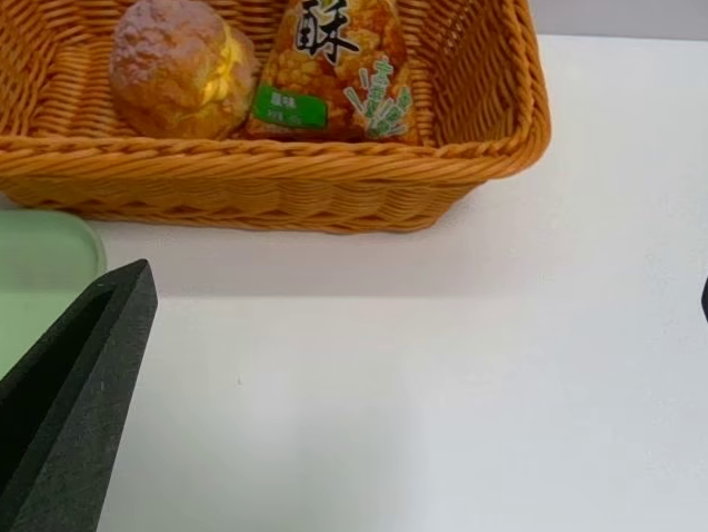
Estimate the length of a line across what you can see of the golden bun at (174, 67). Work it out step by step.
Actual size: about 7.3 cm
Opposite edges: (111, 62), (257, 74)
Apparent size = sqrt((257 - 111)^2 + (74 - 62)^2) = 146 px
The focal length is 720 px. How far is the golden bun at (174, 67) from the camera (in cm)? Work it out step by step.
Depth = focal length * actual size / apparent size = 720 * 7.3 / 146 = 36.0 cm
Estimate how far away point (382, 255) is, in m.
0.378
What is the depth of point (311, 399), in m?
0.334
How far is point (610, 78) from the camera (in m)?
0.464
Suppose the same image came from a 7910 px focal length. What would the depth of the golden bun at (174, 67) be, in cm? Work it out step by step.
Depth = focal length * actual size / apparent size = 7910 * 7.3 / 146 = 395.5 cm
